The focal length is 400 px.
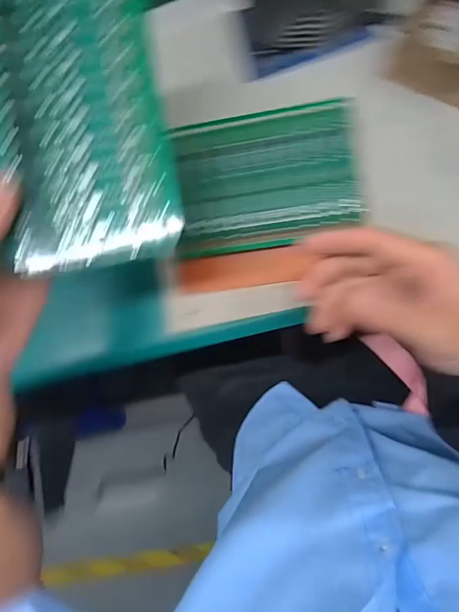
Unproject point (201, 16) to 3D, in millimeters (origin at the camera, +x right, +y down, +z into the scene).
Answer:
(-27, -288, 396)

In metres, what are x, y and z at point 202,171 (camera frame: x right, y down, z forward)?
(-0.024, -0.121, 0.356)

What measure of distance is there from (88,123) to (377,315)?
21.7cm

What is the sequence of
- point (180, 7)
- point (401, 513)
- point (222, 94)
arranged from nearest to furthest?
point (401, 513), point (180, 7), point (222, 94)

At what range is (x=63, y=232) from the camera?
238mm

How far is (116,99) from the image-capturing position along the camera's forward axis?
0.234 m

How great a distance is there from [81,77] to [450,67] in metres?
0.288

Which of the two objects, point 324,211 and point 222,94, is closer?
point 324,211

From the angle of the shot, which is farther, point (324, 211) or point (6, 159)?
point (324, 211)

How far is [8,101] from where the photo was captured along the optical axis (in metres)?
0.236

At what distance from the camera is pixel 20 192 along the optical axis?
234 mm

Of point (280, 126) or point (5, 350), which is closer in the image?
point (5, 350)

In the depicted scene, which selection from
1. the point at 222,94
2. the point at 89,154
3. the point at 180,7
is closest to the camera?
the point at 89,154

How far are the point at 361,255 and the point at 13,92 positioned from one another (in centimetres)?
23.8

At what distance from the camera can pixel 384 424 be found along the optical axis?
0.418 metres

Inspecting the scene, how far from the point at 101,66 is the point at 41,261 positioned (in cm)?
12.1

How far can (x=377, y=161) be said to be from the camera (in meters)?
0.397

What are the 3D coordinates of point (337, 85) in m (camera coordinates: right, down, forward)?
(0.109, -0.222, 0.400)

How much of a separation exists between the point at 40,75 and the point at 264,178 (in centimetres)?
18.5

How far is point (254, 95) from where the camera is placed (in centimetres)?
43.4

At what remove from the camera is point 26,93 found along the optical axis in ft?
0.765

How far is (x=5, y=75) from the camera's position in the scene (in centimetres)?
23.6

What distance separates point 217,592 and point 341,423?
213mm
